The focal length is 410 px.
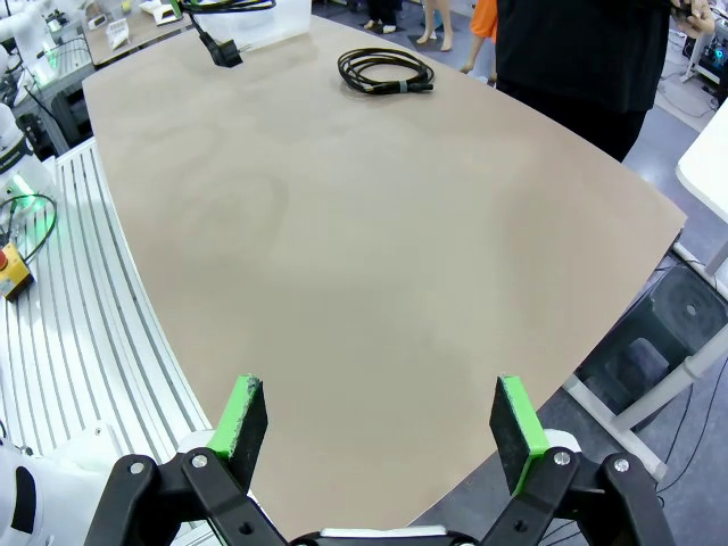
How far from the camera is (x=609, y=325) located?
0.342 meters

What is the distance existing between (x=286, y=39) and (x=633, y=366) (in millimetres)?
1374

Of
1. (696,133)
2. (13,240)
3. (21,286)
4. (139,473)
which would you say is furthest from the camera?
(696,133)

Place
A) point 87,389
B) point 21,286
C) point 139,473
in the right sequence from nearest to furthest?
point 139,473, point 87,389, point 21,286

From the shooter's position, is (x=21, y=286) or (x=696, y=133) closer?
(x=21, y=286)

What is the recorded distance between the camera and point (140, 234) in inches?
17.10

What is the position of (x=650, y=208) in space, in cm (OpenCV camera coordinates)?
(36.8, -9.6, 43.4)

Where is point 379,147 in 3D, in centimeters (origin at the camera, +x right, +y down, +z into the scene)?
(1.8, -17.5, 50.8)

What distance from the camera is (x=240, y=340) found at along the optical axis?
348mm

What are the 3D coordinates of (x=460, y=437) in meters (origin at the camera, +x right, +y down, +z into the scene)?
(0.072, 0.117, 0.291)

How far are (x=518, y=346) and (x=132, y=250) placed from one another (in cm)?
41.9

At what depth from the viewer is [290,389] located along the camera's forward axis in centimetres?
32.0

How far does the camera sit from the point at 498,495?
103.6 cm

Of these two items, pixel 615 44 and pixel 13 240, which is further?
pixel 13 240

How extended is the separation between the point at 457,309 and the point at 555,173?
0.840 ft

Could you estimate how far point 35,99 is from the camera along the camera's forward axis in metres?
1.274

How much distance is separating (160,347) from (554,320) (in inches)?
19.05

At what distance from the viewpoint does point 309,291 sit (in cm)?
37.8

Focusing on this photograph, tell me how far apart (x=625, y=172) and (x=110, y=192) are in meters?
0.719

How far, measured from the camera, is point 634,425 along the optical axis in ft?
3.446

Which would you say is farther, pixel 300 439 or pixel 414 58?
pixel 414 58

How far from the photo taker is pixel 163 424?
1.459ft

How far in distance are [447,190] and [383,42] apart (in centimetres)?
48.8
